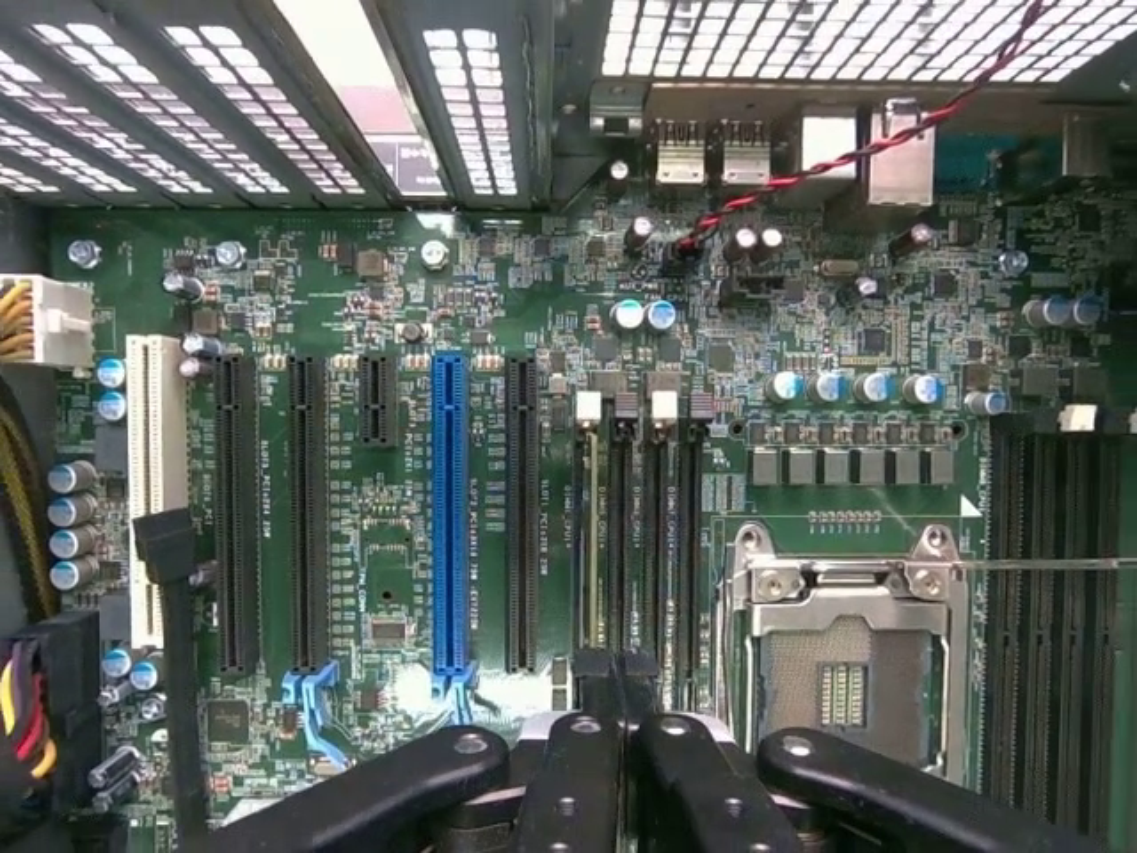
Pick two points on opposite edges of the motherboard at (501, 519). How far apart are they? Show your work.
True span ≈ 30.5 cm
Opposite edges: (98, 527), (1122, 507)
Span in pixels = √((1122 - 98)² + (527 - 507)²) = 1024 px
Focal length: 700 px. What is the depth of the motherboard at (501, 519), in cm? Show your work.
Depth = focal length × true span / span in pixels = 700 × 30.5 / 1024 = 20.8 cm
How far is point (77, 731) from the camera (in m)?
0.193
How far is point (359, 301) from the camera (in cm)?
20.2
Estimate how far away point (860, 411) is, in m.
0.207
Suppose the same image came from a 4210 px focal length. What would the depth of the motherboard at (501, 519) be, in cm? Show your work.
Depth = focal length × true span / span in pixels = 4210 × 30.5 / 1024 = 125.4 cm
